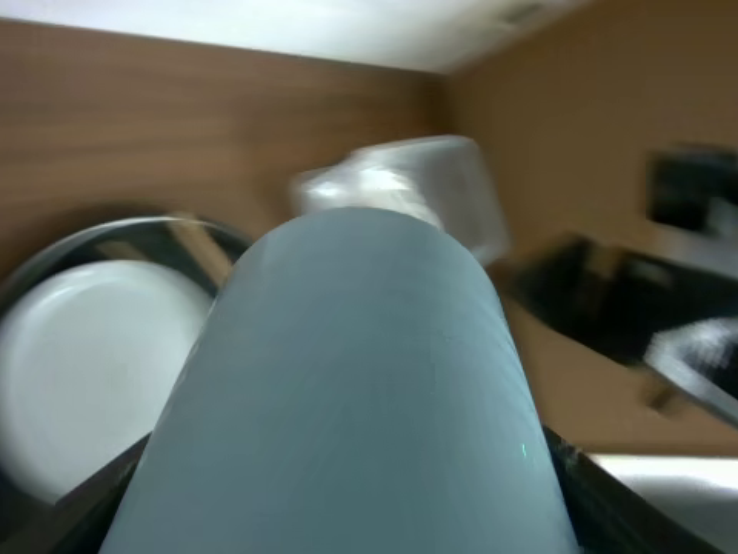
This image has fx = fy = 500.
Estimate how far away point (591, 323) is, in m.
0.316
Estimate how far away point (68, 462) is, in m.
0.356
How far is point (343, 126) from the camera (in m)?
0.719
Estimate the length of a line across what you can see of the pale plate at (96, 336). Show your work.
Physical size ≈ 17.4 cm
Edge pixels: (22, 488), (130, 262)
Size in the image = √((130 - 22)² + (488 - 262)²) = 250 px
